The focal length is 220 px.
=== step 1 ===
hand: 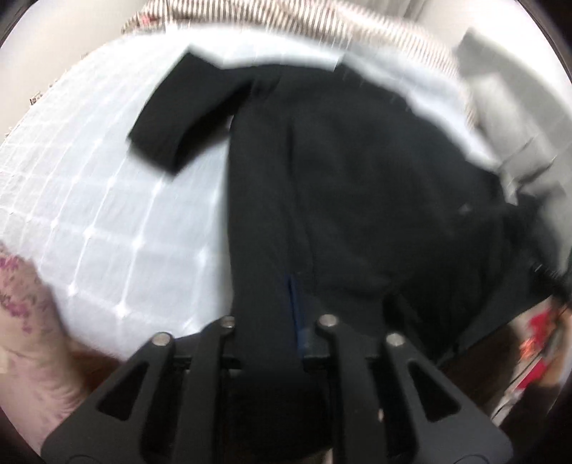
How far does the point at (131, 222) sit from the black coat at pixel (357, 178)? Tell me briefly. 0.261m
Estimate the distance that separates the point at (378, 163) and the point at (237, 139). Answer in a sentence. It's about 0.176m.
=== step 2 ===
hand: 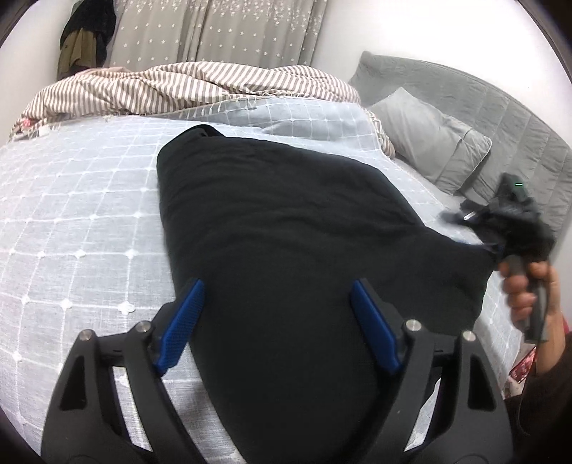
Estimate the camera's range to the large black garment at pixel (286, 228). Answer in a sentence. The large black garment at pixel (286, 228) sits about 0.162m away.
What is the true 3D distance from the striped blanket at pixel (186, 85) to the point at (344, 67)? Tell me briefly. About 1.569m, straight-line.
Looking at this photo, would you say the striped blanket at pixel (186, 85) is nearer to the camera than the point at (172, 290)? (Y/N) N.
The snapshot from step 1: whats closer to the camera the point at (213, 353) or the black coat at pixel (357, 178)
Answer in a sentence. The point at (213, 353) is closest.
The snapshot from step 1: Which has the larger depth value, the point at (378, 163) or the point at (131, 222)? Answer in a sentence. The point at (378, 163) is the more distant one.
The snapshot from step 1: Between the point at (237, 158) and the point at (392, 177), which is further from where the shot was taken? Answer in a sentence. The point at (392, 177) is the more distant one.
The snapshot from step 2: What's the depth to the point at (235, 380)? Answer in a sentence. I'd say 0.082m.
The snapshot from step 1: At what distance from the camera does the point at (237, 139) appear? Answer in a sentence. It's about 0.225m away.
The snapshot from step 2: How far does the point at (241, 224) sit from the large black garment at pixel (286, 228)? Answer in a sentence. I'd say 0.033m.
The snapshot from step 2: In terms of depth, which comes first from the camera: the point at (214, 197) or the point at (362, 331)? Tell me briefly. Going with the point at (362, 331).
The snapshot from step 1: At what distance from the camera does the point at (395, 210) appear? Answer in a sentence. It's roughly 0.228m from the lens.
